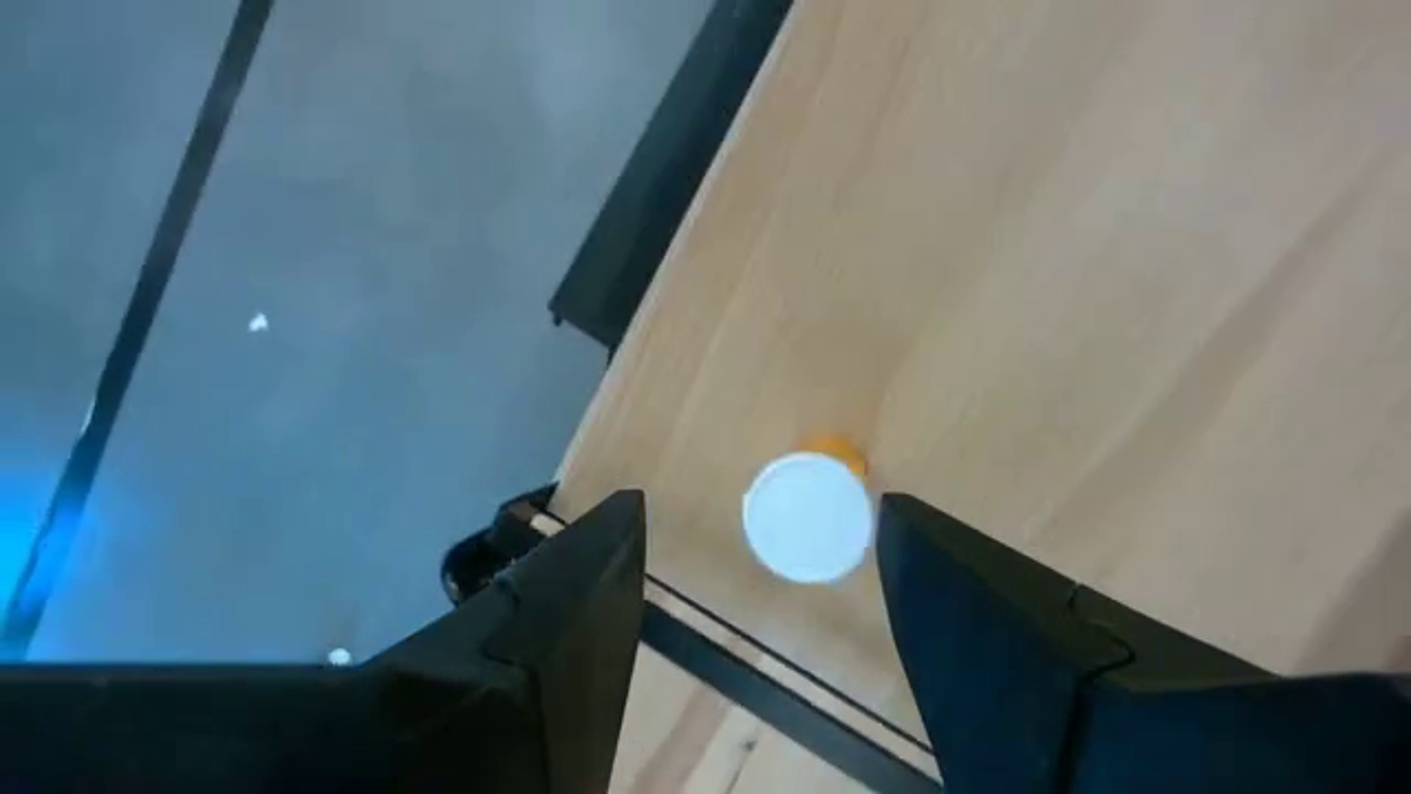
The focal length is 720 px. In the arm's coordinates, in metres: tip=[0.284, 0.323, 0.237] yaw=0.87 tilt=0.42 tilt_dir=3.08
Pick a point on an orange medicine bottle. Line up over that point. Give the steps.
Orange medicine bottle: pixel (808, 519)
Spot straight below the gripper: (817, 482)
Offset right in the picture ≈ -0.003 m
Offset up in the picture ≈ -0.009 m
Picture right, in the arm's axes = (cos(yaw), sin(yaw)) = (cos(0.87), sin(0.87)) = (0.645, 0.764)
Picture up, in the arm's axes = (-sin(yaw), cos(yaw)) = (-0.764, 0.645)
Move = offset right · picture right + offset up · picture up = -0.003 · (0.645, 0.764) + (-0.009) · (-0.764, 0.645) = (0.005, -0.008) m
Goal = tip + move = (0.284, 0.323) + (0.005, -0.008) = (0.289, 0.315) m
Distance to move = √(0.005² + (-0.008)²) = 0.009 m
Lined up before the move (within 0.02 m)? 0.009 < 0.02, so yes
